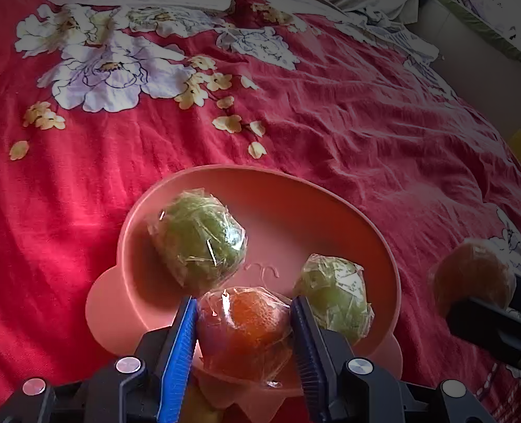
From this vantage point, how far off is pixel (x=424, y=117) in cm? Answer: 34.9 cm
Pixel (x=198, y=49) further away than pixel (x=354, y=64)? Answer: nope
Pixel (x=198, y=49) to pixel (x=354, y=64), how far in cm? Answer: 22.9 cm
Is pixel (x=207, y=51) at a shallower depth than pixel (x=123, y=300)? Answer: nope
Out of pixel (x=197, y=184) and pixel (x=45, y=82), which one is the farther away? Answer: pixel (x=45, y=82)
